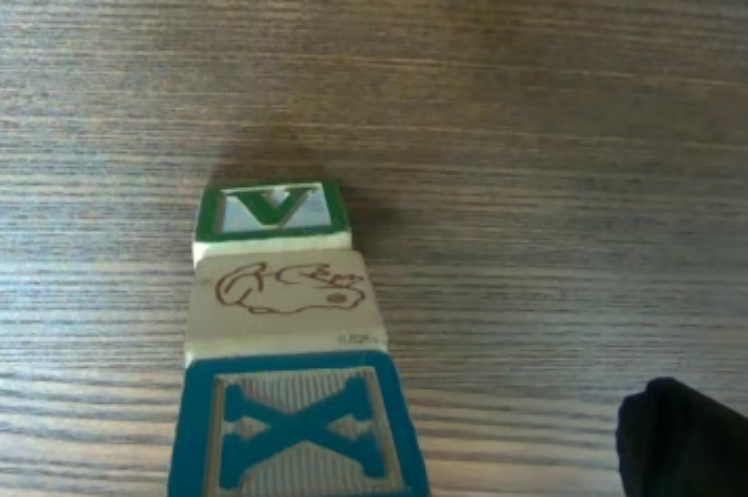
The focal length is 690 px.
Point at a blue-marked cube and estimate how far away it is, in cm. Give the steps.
Position in the image: (296, 455)
Opposite edges: (173, 452), (420, 452)
Span in pixels = 420 - 173 = 247 px
Physical span ~ 2.9 cm
Depth = focal length * physical span / span in pixels = 690 * 2.9 / 247 = 8.1 cm
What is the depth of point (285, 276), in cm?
11.7
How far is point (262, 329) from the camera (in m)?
0.10
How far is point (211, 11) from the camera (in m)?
0.14
